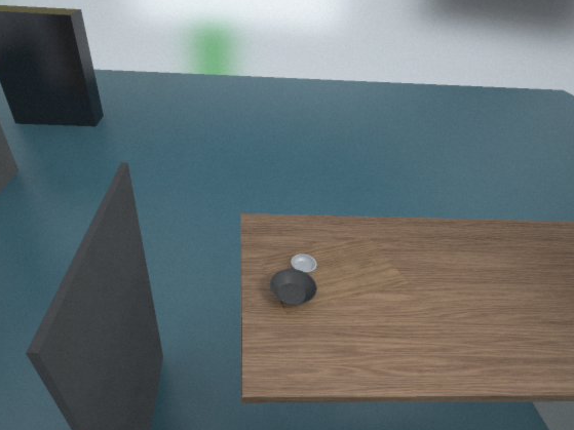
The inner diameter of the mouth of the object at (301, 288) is 4.5 inches.
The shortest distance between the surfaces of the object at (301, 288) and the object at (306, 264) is 0.9 inches.
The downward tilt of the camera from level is 37°.
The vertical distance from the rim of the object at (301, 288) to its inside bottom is 1.2 inches.
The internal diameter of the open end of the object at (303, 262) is 2.4 inches.
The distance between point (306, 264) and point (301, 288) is 3.9 inches.
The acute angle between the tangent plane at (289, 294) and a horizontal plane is 0°.
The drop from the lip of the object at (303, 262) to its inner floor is 0.6 inches.
